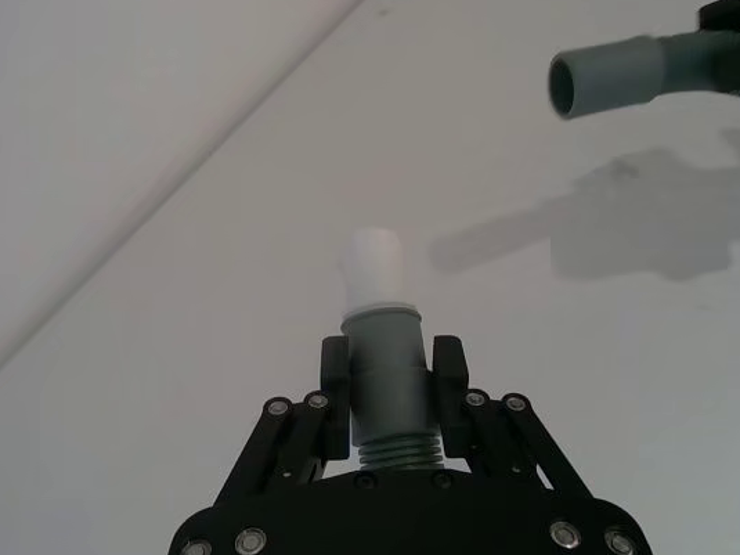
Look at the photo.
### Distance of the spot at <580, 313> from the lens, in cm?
That's 31.8 cm.

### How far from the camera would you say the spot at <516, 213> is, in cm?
Its depth is about 37.4 cm.

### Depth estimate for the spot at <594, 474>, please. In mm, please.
I'd estimate 266 mm.

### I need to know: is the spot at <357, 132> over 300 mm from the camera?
yes

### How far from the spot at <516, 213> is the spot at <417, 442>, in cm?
I get 25.1 cm.

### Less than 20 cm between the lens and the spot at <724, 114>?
no

